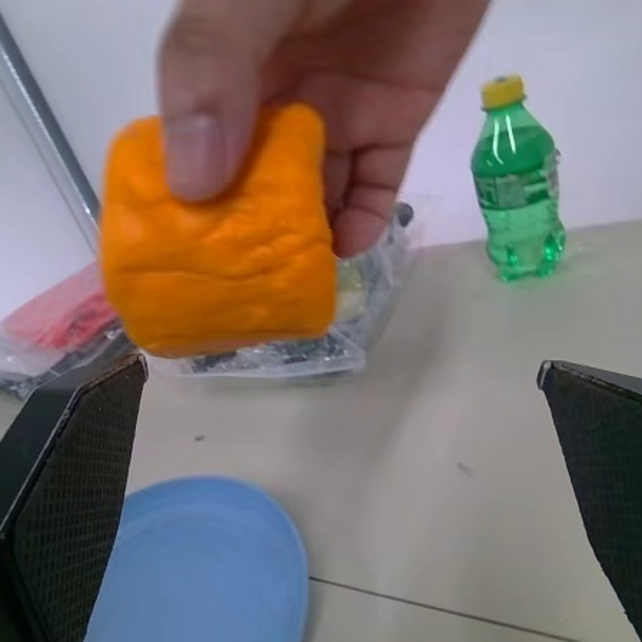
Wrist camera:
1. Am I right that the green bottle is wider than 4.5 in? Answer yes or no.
No
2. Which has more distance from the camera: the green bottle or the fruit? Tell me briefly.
It's the green bottle.
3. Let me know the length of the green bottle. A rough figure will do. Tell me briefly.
Best guess, 7 in.
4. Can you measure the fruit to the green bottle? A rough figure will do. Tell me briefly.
Best guess: 17 in.
